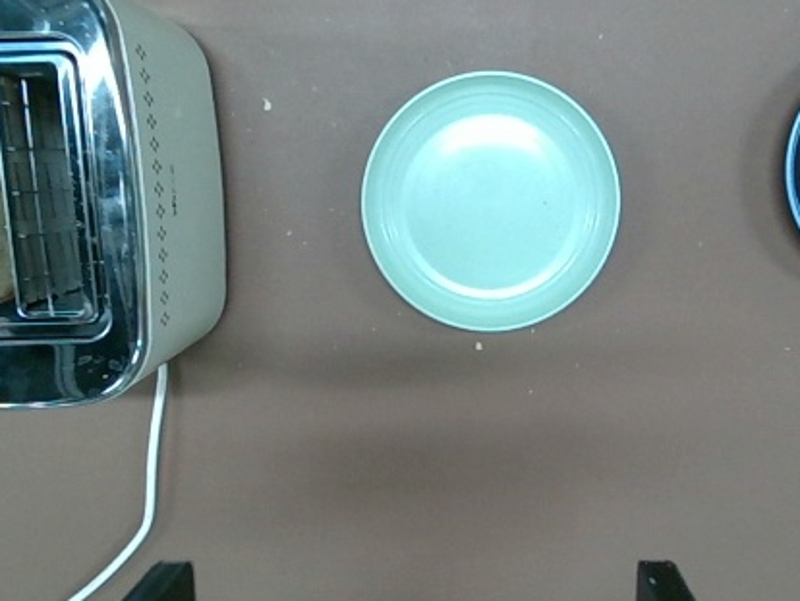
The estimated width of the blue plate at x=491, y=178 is 0.20 meters.
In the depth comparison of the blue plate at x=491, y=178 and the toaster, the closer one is the toaster.
